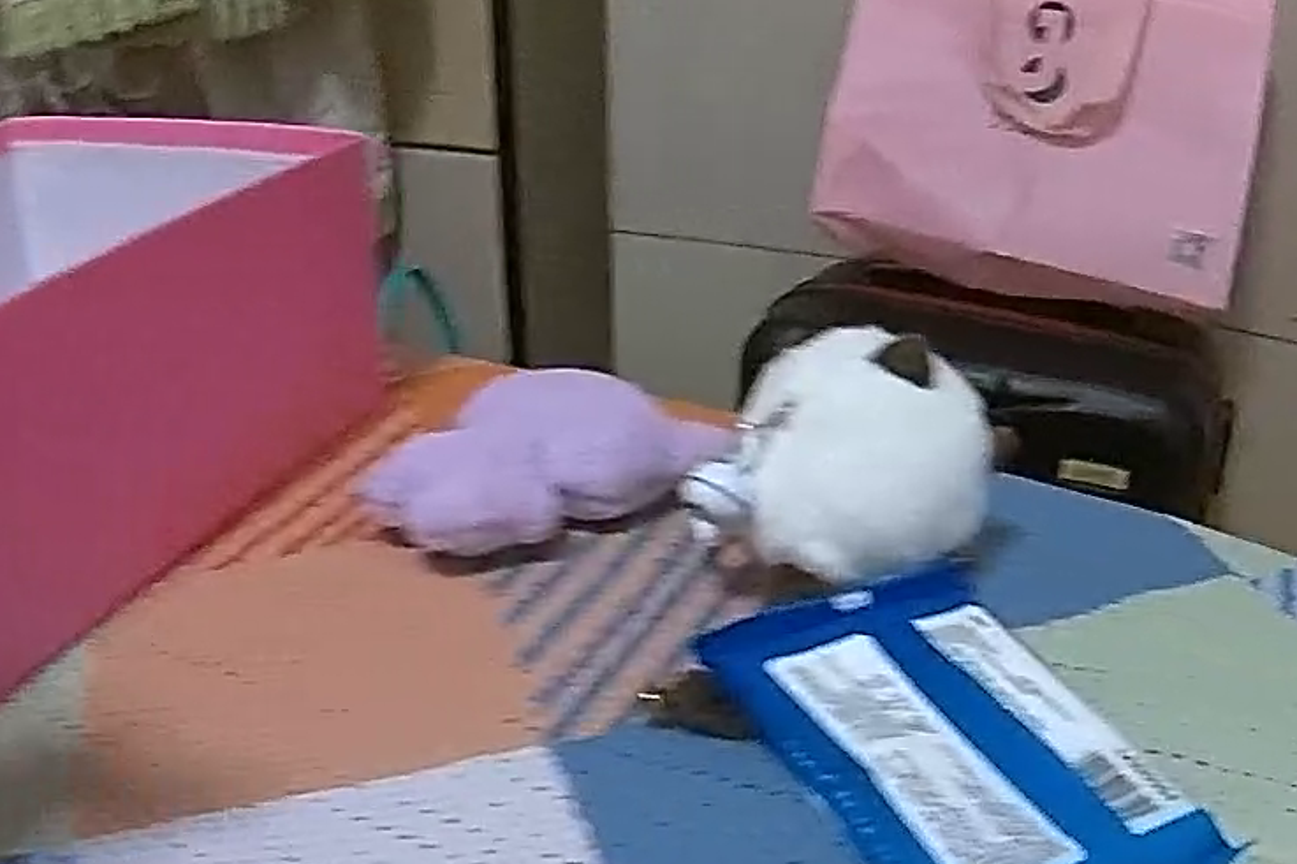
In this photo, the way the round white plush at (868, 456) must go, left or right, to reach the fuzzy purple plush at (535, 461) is left.
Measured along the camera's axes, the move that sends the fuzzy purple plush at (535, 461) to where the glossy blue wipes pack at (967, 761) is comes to 4.1 inches right, 3.2 inches down and 4.4 inches back.
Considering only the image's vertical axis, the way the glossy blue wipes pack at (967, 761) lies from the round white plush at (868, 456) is down.
